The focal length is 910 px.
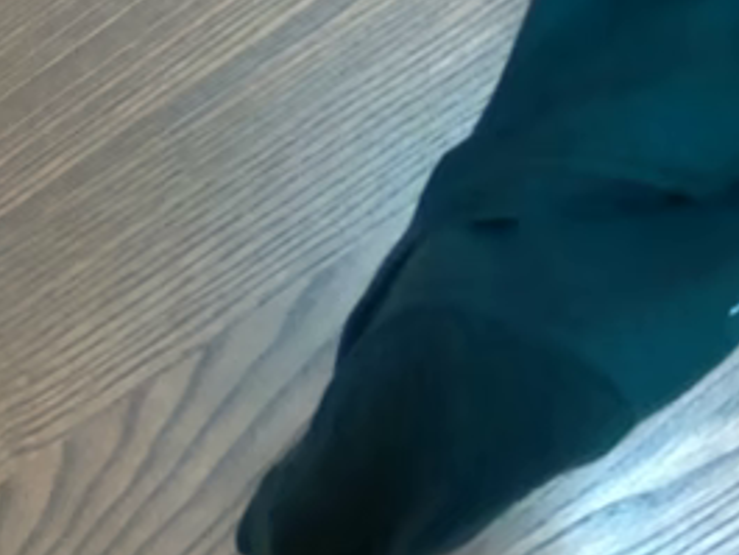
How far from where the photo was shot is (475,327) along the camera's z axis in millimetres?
307

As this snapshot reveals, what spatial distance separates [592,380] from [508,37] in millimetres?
134

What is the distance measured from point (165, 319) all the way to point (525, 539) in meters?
0.154

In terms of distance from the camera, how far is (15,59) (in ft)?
1.203

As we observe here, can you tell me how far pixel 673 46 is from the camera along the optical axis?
32.5 cm

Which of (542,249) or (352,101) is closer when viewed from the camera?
(542,249)

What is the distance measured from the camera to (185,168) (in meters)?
0.351

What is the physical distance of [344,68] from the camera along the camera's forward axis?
1.153 feet

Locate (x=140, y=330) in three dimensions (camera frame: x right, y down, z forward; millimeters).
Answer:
(-87, 20, 343)

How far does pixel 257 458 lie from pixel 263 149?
11.7 cm

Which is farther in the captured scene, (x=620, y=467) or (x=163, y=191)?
(x=163, y=191)

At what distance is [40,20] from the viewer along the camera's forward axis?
14.50 inches

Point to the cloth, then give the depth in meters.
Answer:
(620, 196), 0.320 meters

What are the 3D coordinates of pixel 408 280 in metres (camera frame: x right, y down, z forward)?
(0.013, 0.001, 0.321)

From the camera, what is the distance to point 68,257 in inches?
13.81

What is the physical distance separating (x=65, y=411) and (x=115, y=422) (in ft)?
0.067

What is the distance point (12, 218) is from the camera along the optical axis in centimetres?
35.6
